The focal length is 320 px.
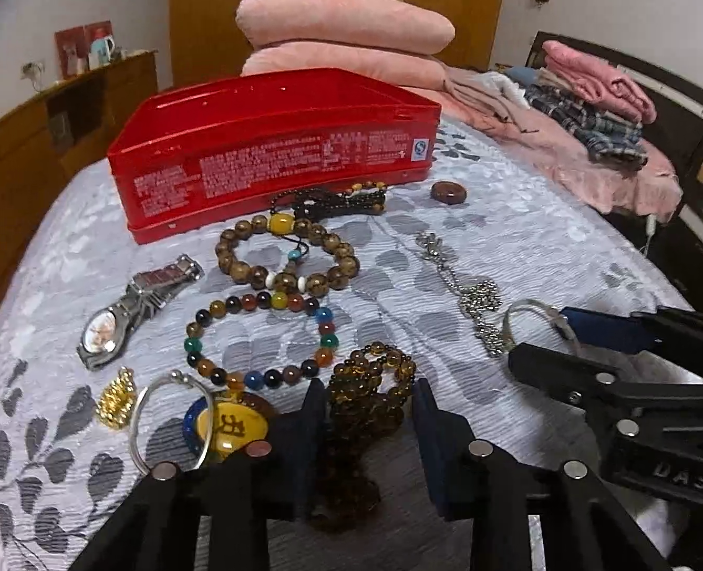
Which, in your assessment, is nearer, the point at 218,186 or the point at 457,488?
the point at 457,488

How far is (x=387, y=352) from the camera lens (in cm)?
13.3

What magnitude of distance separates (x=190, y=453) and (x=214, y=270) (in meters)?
0.103

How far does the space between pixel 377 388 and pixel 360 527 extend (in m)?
0.053

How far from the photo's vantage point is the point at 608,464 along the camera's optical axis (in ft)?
0.203

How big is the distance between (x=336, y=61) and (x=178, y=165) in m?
0.852

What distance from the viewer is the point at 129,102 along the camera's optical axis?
5.371ft

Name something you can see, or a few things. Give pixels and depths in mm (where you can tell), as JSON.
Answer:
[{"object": "amber bead bracelet", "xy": [369, 384]}, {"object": "large brown bead bracelet", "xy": [285, 258]}, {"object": "grey leaf-patterned bedspread", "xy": [527, 242], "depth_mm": 212}, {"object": "brown ring", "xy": [449, 193]}, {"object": "gold charm", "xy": [115, 402], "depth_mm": 106}, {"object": "multicoloured bead bracelet", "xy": [264, 336]}]

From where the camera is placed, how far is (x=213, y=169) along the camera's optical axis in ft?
0.591

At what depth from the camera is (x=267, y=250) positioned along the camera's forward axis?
0.614 ft

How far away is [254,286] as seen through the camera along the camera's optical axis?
0.161 m

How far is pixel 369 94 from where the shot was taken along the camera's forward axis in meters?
0.317

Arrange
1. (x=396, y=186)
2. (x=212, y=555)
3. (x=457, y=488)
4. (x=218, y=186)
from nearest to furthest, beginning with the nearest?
(x=212, y=555) < (x=457, y=488) < (x=218, y=186) < (x=396, y=186)

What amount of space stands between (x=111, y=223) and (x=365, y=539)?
0.272 metres

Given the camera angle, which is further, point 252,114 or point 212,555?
point 252,114

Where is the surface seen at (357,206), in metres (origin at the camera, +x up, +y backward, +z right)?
(0.053, -0.215, 0.003)

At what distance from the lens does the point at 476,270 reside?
0.609 ft

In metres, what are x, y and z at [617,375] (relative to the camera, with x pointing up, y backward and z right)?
(-0.030, -0.081, 0.093)
